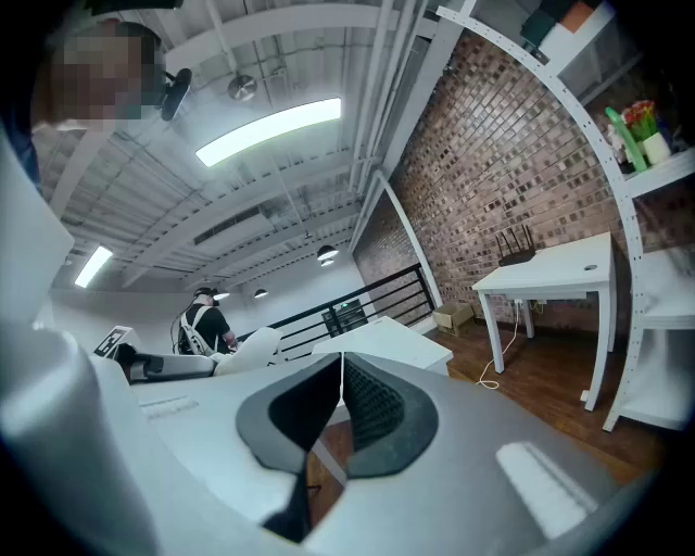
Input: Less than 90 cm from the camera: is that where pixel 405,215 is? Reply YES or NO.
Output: NO.
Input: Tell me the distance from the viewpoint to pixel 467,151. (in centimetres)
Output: About 96.5 cm.
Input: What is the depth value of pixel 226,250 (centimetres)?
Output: About 329.0 cm.
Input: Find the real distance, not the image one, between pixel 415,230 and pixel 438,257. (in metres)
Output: About 0.523 m.
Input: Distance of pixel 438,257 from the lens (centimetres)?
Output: About 195.3 cm.
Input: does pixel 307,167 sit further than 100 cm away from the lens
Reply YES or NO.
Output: YES.
